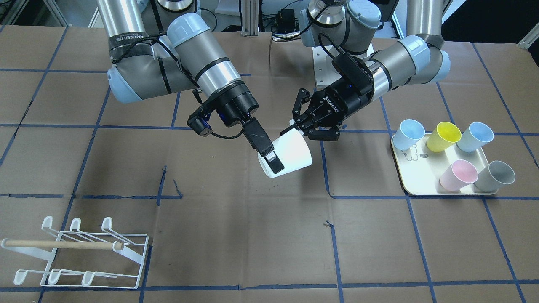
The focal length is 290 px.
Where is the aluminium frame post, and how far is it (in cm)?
(250, 8), 109.1 cm
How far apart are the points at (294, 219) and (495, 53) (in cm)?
113.2
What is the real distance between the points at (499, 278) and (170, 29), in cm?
99.0
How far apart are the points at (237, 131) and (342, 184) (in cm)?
37.5
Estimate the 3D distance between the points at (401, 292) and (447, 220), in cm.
26.3
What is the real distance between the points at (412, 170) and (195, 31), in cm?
74.9
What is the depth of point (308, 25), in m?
0.914
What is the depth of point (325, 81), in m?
1.082
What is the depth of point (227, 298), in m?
0.716
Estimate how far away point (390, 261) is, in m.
0.781
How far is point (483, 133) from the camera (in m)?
0.939
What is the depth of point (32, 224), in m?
0.779
